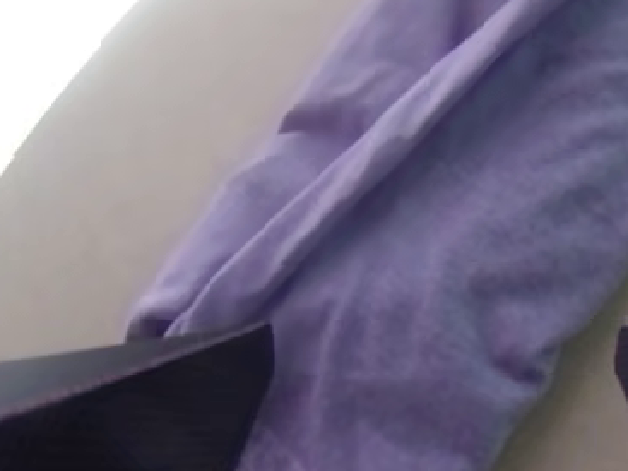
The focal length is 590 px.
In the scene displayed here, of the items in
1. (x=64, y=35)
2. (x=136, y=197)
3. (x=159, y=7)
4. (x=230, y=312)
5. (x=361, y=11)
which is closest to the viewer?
(x=230, y=312)

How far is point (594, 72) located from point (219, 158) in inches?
7.20

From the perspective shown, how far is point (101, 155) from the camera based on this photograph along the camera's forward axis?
348 millimetres

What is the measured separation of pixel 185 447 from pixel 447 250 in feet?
0.434

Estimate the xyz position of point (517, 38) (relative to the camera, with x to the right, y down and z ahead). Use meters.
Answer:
(0.075, -0.074, 0.204)

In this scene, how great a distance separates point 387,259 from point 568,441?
3.44 inches

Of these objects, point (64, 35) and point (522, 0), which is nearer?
point (522, 0)

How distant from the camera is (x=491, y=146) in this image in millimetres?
202

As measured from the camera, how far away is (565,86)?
0.199m

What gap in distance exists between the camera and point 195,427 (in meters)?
0.085

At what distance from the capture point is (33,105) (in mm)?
522

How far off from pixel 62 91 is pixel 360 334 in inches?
12.73

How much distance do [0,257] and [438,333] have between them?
316mm

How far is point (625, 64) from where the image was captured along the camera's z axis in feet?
0.637

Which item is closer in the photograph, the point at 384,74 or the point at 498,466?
the point at 498,466

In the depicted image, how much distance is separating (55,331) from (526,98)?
0.895 ft

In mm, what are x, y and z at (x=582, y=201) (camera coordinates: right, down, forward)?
(90, -11, 184)

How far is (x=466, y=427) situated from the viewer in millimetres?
174

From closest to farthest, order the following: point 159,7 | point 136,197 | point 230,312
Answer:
point 230,312 < point 136,197 < point 159,7

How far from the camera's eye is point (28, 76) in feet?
1.697

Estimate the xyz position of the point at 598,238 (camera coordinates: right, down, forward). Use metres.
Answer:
(0.093, 0.002, 0.179)

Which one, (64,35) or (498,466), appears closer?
(498,466)

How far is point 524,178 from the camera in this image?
194 millimetres
